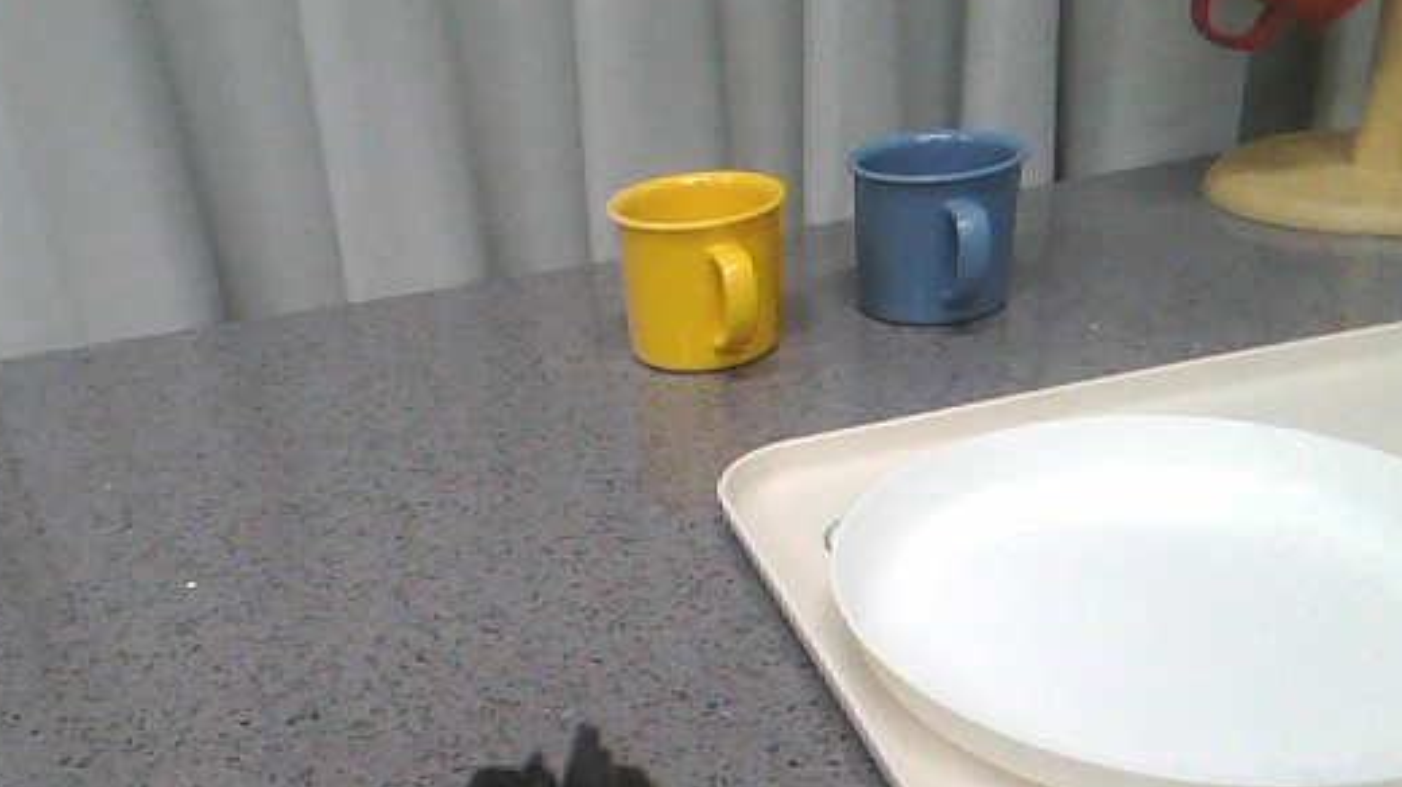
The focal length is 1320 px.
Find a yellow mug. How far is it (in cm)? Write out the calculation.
Location: (705, 238)
Endpoints: (625, 278), (781, 263)
Size in pixels = √((781 − 625)² + (278 − 263)²) = 157 px
Actual size ≈ 6.7 cm
Distance = focal length × actual size / size in pixels = 1320 × 6.7 / 157 = 56.3 cm
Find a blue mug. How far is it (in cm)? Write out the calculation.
Location: (936, 192)
Endpoints: (856, 226), (1012, 226)
Size in pixels = 1012 − 856 = 156 px
Actual size ≈ 6.6 cm
Distance = focal length × actual size / size in pixels = 1320 × 6.6 / 156 = 55.8 cm
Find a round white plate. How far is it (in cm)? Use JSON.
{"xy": [1160, 615], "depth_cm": 37.9}
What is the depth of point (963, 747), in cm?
33.6
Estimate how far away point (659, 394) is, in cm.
56.9
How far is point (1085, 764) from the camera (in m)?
0.305
